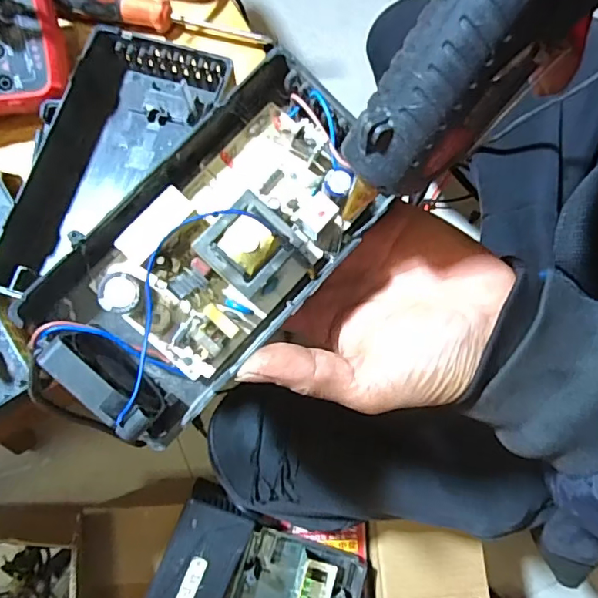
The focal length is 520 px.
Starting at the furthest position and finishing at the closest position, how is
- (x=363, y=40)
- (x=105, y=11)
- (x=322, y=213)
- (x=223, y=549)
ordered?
(x=363, y=40), (x=223, y=549), (x=105, y=11), (x=322, y=213)

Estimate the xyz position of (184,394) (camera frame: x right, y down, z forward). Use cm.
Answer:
(-5.6, 4.7, 25.5)

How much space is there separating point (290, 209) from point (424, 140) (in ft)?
0.280

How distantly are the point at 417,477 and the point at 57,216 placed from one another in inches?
12.45

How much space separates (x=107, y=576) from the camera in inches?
23.39

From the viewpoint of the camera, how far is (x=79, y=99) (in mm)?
312

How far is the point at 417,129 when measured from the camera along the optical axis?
0.182m

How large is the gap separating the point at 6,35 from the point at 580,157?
452 mm

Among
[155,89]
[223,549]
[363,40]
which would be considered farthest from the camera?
[363,40]

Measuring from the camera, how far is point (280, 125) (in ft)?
0.841

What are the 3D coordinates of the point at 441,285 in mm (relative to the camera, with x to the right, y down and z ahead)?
(70, -7, 253)

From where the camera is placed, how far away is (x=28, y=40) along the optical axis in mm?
329

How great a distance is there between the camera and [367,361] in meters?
0.242

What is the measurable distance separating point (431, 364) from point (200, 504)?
353mm

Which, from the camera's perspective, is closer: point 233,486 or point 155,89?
point 155,89

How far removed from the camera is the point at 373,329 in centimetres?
25.3

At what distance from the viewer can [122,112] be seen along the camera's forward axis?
1.078 feet

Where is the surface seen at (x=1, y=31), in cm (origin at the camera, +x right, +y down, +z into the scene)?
(-18.4, -16.6, 32.6)

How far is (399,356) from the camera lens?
24.0 centimetres

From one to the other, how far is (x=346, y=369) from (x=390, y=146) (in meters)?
0.102

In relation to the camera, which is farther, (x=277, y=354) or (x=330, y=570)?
(x=330, y=570)

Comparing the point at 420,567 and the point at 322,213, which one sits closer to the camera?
the point at 322,213

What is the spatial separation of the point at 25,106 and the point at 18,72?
0.066 ft
